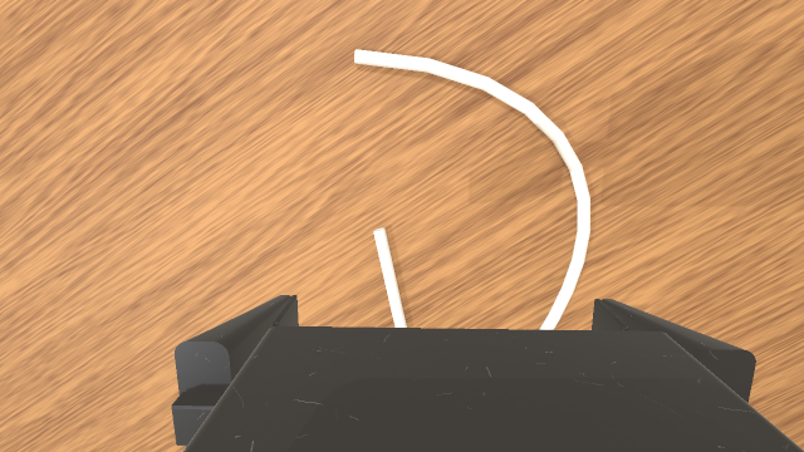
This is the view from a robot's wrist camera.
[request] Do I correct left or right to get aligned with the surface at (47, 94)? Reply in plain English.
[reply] For the surface at (47, 94), it's left.
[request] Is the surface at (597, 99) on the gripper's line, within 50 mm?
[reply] no
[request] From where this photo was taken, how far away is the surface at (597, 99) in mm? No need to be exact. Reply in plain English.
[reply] I'd estimate 228 mm.
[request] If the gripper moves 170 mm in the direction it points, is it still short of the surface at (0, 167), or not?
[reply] no
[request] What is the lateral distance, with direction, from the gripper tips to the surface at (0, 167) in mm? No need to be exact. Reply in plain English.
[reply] From here, 231 mm to the left.
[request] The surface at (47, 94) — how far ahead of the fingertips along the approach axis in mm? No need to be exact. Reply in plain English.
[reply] 98 mm.
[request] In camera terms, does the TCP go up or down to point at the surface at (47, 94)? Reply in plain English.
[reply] Go up to aim at the surface at (47, 94).
